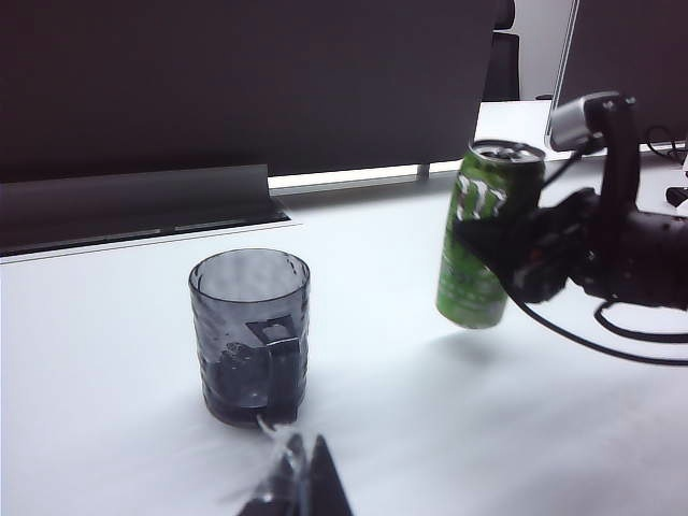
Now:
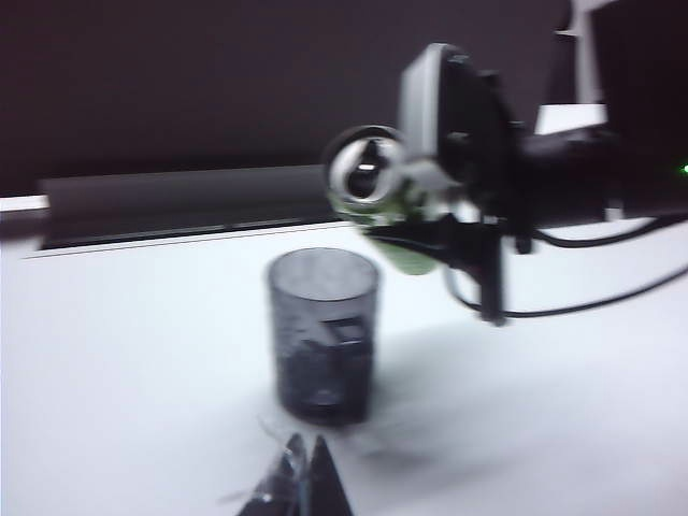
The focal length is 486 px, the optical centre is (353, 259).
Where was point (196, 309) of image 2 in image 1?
[122, 314]
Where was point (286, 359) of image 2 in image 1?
[215, 364]
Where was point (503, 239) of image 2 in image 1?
moved
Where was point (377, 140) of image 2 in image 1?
moved
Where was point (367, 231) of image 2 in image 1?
moved
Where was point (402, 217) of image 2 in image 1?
moved
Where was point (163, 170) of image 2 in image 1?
[90, 170]
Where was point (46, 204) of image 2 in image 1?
out of view
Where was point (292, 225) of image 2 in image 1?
[229, 226]
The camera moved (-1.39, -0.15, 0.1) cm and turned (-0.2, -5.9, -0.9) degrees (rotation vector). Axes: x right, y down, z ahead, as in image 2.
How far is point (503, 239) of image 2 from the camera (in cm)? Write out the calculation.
Same point in image 1: it moved, so can't triangulate
Depth ~ 29.0 cm
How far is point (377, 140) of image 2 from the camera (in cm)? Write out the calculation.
Same point in image 1: it moved, so can't triangulate
Depth ~ 29.1 cm
